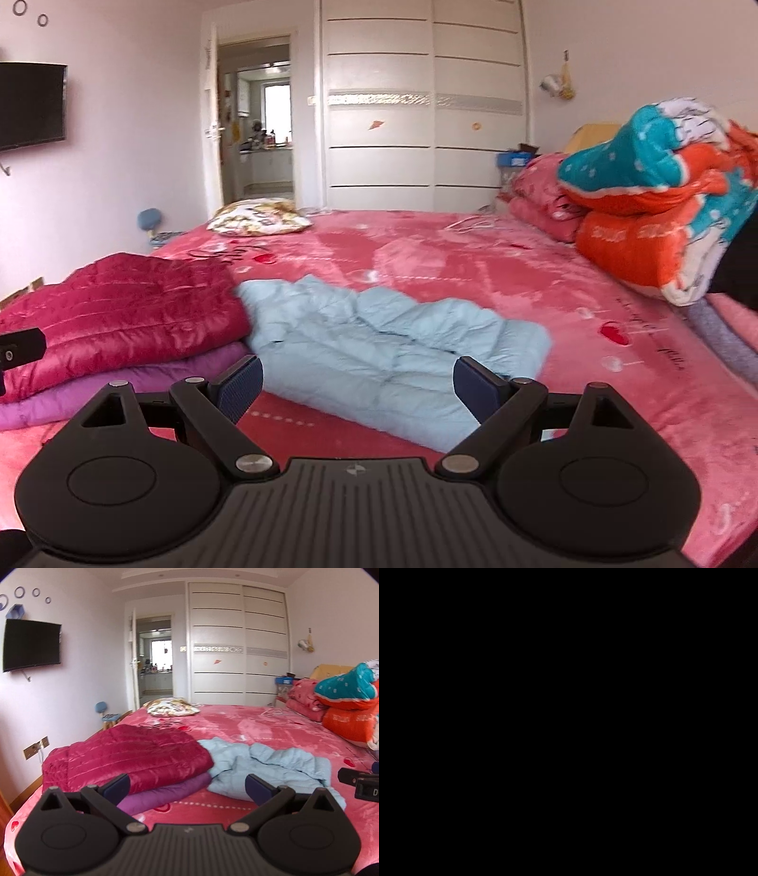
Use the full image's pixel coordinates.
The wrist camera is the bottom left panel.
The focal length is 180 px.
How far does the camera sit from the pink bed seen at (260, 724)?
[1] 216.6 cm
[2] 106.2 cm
2
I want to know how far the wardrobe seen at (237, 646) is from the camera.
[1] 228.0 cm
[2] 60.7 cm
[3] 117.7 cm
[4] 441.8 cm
1
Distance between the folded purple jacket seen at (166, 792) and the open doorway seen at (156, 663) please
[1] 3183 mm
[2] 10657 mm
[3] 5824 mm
1
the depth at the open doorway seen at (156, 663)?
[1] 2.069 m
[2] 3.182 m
2
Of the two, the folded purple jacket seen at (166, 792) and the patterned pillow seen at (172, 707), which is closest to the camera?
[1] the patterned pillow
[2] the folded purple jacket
2
